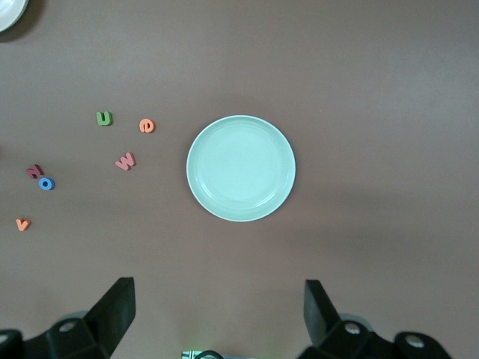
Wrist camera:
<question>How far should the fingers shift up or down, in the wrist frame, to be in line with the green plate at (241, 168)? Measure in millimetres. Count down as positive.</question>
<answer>-37</answer>
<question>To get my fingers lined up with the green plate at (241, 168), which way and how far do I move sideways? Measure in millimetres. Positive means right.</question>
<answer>15</answer>
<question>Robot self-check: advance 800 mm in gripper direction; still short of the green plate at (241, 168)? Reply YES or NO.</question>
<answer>NO</answer>
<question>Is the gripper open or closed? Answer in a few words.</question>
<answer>It is open.</answer>
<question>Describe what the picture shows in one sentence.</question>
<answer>A pale turquoise plate sits on a grey-brown surface with small colourful letter-shaped pieces to its left, part of a white dish in the top left corner, and black gripper fingers at the bottom.</answer>
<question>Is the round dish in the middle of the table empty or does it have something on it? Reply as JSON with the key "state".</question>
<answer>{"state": "empty"}</answer>
